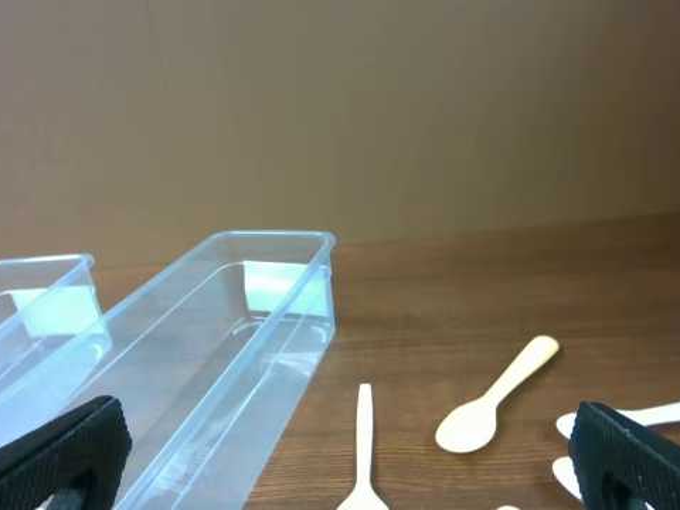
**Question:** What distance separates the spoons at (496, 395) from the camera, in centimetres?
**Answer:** 33.1

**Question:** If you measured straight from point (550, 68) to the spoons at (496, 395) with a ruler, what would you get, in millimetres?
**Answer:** 396

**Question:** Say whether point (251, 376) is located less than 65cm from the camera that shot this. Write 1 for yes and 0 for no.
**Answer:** 1

